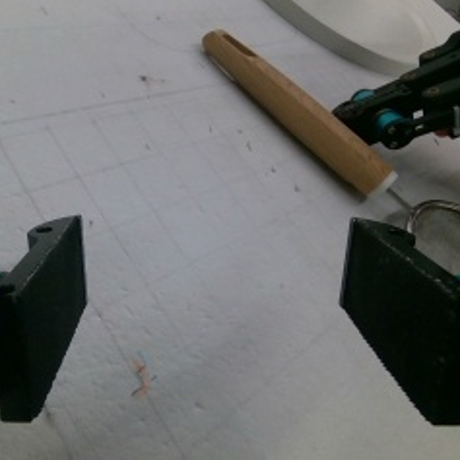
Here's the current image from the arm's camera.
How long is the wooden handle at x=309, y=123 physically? 4.8 inches
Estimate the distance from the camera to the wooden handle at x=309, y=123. 8.3 inches
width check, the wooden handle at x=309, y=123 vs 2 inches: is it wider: no
